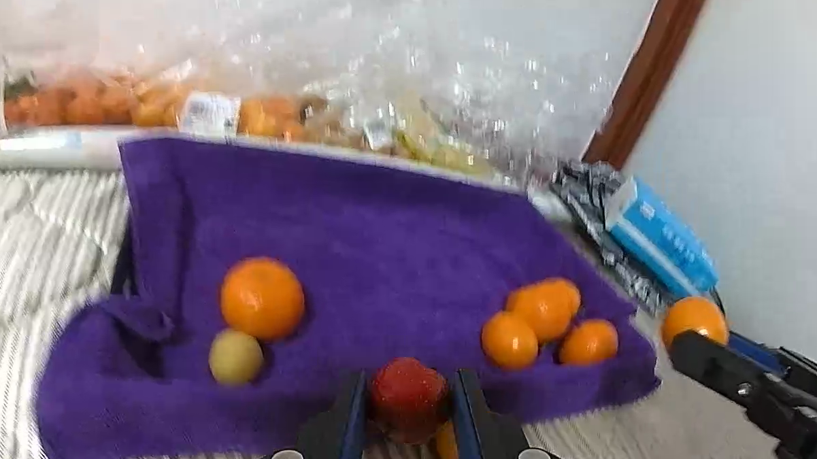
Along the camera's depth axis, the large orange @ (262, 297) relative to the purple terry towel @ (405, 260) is closer.
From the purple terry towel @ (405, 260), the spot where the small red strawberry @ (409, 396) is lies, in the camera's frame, 0.2 centimetres to the right, 4.3 centimetres down and 18.5 centimetres back.
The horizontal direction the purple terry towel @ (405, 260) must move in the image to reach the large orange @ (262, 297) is left.
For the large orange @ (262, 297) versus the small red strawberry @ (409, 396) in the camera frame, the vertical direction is up.
